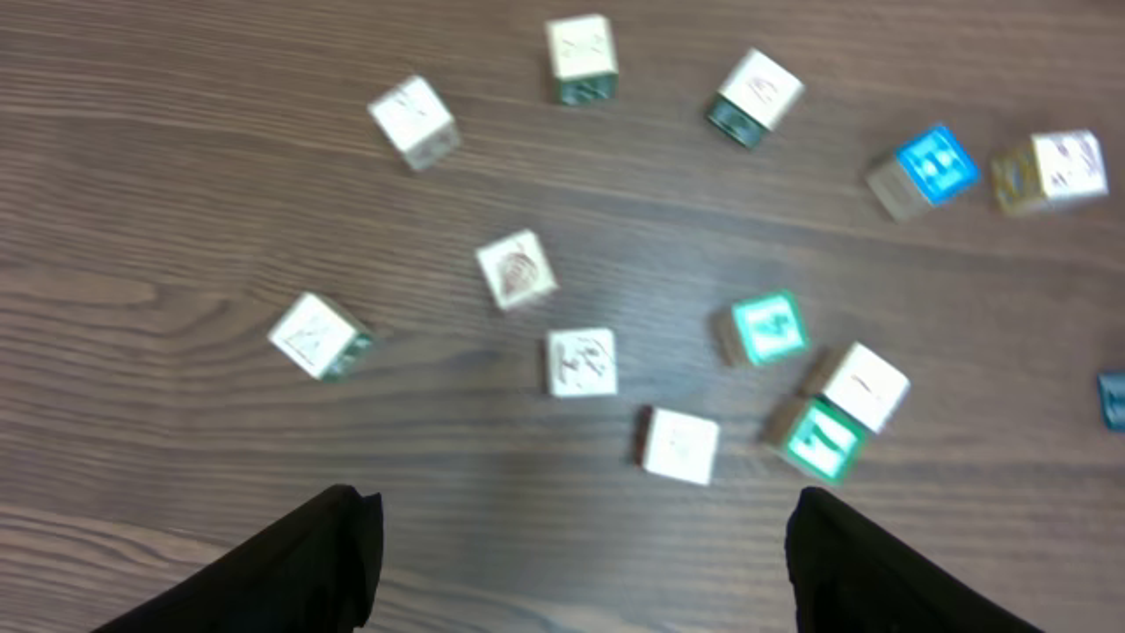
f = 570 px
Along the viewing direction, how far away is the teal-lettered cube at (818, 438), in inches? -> 10.4
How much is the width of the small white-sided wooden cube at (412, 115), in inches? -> 1.2
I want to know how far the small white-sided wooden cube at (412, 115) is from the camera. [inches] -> 11.1
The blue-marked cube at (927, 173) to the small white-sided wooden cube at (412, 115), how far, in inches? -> 10.1
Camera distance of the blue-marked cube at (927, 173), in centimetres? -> 27.9
